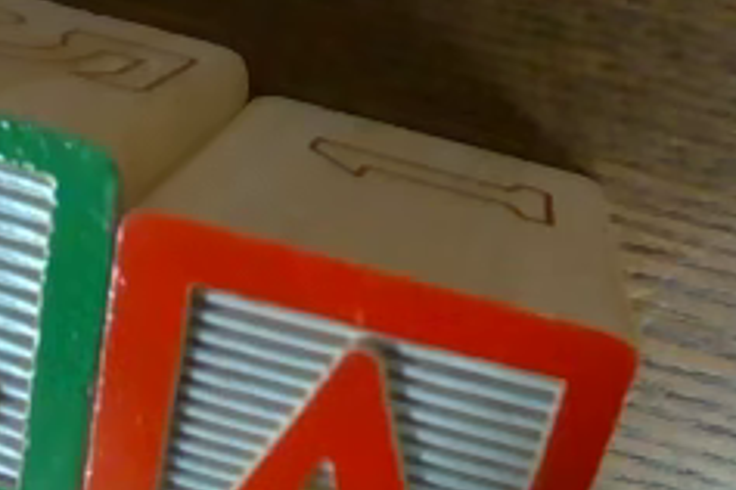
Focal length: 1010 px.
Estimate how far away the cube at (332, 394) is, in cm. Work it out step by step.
Physical span ≈ 2.9 cm
Edge pixels: (110, 334), (599, 466)
Span in pixels = √((599 - 110)² + (466 - 334)²) = 507 px
Depth = focal length × physical span / span in pixels = 1010 × 2.9 / 507 = 5.8 cm
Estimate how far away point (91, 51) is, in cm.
7.0
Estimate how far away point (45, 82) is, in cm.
6.2
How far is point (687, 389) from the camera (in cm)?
8.7
